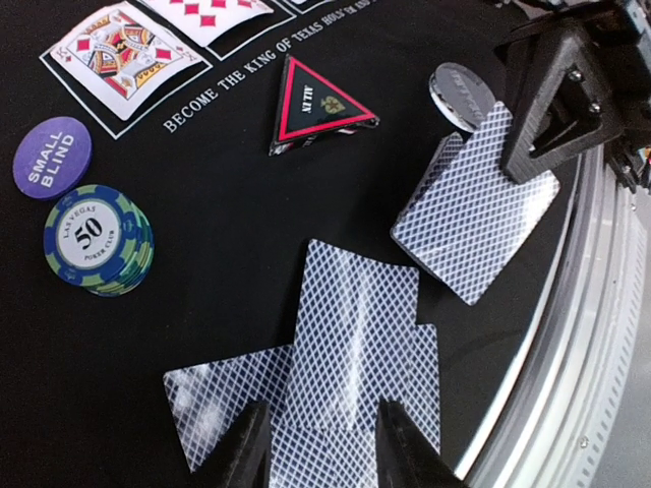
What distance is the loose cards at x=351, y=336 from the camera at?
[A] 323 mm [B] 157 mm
[B] 157 mm
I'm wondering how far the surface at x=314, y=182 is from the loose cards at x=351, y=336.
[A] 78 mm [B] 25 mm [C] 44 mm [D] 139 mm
[A] 78 mm
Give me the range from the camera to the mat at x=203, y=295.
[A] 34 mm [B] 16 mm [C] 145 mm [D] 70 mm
[C] 145 mm
